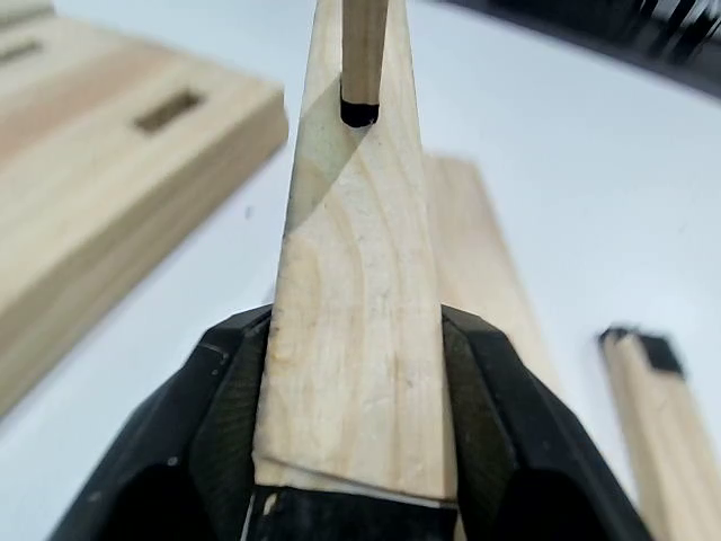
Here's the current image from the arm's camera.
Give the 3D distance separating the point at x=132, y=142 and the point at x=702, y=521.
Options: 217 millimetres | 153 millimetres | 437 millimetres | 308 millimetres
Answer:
217 millimetres
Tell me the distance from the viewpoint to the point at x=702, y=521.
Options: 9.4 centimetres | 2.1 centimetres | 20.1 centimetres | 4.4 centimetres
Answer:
9.4 centimetres
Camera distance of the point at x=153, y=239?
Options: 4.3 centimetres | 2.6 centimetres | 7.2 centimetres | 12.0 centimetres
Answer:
12.0 centimetres
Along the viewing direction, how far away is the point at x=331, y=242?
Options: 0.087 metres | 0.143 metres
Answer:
0.087 metres
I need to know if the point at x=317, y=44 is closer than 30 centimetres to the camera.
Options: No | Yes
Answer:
Yes
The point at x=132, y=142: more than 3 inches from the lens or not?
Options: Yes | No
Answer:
Yes
